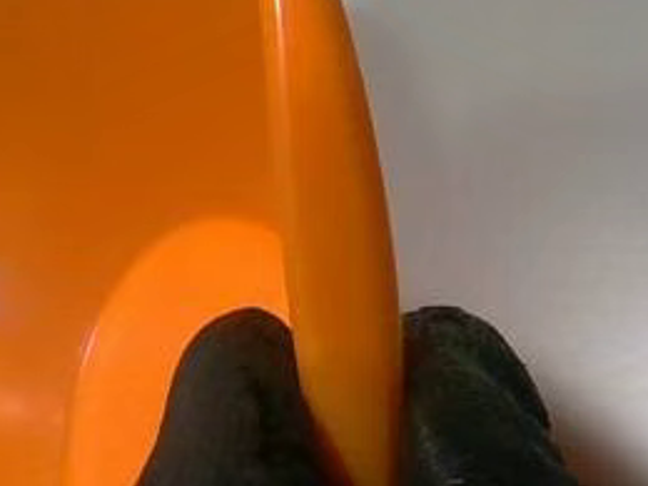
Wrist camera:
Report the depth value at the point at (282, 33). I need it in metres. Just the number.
0.082
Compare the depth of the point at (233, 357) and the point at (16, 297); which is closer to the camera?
point at (233, 357)
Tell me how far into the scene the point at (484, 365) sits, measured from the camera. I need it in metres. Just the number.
0.079
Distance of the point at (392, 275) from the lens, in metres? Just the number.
0.080
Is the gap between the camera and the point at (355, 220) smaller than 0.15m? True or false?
true
